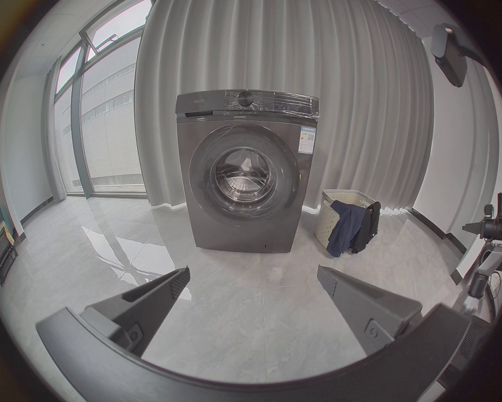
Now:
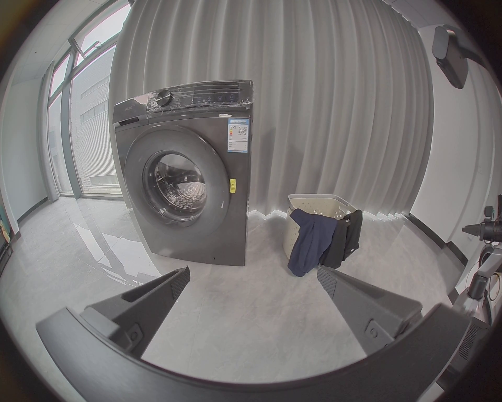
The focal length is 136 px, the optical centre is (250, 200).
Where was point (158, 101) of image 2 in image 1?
[240, 100]
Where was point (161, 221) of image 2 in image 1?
[222, 213]
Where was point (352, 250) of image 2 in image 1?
[373, 234]
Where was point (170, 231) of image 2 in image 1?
[227, 223]
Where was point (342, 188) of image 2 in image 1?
[357, 185]
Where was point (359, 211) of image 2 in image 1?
[378, 203]
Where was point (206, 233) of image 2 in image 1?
[265, 222]
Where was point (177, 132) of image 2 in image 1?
[255, 131]
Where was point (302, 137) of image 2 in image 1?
[328, 141]
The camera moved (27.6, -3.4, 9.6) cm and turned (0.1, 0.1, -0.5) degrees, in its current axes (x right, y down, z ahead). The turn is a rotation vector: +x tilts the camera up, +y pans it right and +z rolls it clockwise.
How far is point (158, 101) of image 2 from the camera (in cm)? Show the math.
In image 1: (240, 100)
Lens distortion: too large to triangulate
Depth by eye ≈ 34.4 cm
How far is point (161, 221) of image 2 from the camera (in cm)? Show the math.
In image 1: (222, 213)
Lens distortion: too large to triangulate
Depth by eye ≈ 58.8 cm
